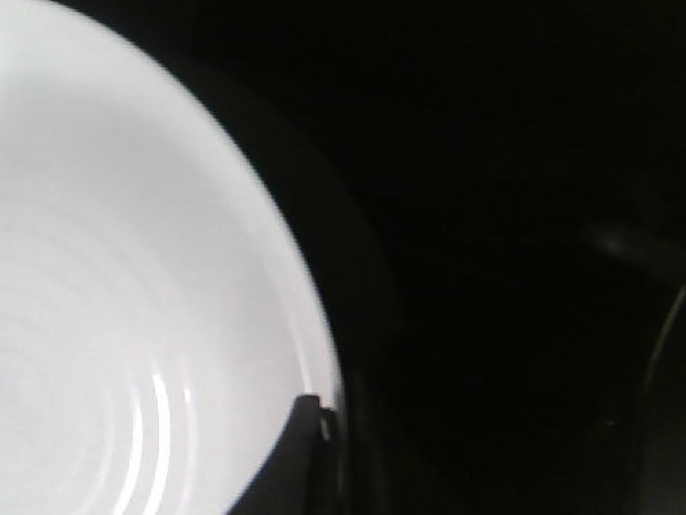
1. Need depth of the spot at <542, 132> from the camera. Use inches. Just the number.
4.9
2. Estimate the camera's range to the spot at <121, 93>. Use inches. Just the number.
5.3
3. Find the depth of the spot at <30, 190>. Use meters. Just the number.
0.144
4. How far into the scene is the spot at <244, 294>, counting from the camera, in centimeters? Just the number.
13.1
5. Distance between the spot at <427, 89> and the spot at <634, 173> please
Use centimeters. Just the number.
4.1
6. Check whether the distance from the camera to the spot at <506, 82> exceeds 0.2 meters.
no
